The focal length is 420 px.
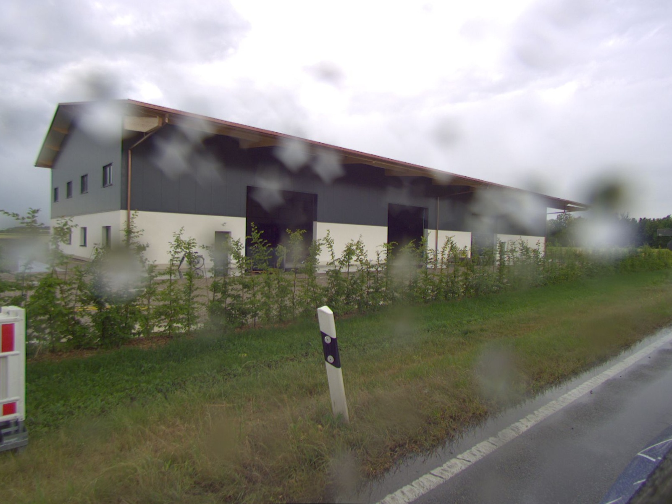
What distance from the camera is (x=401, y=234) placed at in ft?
235

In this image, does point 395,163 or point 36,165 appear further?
point 36,165

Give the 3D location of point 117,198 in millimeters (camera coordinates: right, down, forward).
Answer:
(-11519, -2728, 21398)

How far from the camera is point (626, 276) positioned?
2274 centimetres

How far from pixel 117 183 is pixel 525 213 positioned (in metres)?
48.1

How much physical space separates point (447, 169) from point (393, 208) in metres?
37.7

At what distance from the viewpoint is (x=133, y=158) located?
21.4 m

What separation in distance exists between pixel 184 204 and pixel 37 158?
74.3ft

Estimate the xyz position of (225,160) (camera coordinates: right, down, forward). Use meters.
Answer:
(-6.75, -5.35, 25.05)

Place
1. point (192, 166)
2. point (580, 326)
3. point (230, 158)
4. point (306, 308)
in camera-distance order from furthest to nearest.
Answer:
1. point (230, 158)
2. point (192, 166)
3. point (306, 308)
4. point (580, 326)

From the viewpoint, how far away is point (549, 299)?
1413 cm

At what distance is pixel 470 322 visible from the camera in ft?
32.7

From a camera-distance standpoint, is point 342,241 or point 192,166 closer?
point 192,166

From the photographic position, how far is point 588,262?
2099 centimetres

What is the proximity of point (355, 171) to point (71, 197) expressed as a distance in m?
21.3

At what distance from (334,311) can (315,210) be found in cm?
2152

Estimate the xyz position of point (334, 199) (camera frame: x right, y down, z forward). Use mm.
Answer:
(-96, -3838, 31446)

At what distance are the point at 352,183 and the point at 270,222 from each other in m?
17.9

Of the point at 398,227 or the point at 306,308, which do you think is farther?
the point at 398,227

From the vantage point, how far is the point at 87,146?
26.4 meters

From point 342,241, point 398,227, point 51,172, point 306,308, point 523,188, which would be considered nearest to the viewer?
point 306,308

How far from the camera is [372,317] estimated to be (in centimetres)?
959

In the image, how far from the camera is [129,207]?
21332 mm
